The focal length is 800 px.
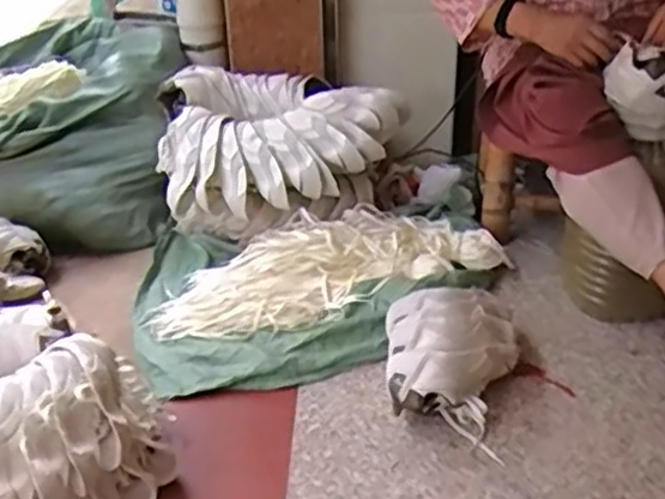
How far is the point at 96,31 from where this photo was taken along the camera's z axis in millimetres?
1969

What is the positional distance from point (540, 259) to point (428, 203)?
0.255 metres

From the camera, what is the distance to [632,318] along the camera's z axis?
1412mm

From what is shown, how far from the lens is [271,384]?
1318mm

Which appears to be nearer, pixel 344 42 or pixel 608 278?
pixel 608 278

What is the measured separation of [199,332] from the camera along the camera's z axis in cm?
144.5

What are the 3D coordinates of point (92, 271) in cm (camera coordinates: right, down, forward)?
(-54.8, 5.1, 180.2)

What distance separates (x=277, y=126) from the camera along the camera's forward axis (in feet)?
5.091

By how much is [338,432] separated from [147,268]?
667mm

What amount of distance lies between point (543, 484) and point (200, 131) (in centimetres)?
88.6

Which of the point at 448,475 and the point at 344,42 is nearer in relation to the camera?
the point at 448,475

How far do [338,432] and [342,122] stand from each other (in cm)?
59.0

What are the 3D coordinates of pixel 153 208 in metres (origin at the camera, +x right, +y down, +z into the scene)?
(-0.399, -0.092, 1.765)

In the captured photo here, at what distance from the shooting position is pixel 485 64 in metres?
1.514

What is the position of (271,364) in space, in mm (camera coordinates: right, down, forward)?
(-103, 193, 1341)

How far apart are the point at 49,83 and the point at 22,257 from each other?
1.438 ft

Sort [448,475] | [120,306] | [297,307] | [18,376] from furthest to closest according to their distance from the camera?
1. [120,306]
2. [297,307]
3. [448,475]
4. [18,376]

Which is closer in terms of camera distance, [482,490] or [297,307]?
[482,490]

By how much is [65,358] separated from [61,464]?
145mm

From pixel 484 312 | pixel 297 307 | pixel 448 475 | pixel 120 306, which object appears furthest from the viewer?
pixel 120 306

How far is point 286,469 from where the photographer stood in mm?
1161

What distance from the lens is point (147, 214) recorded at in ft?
5.783

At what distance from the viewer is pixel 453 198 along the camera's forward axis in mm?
1658
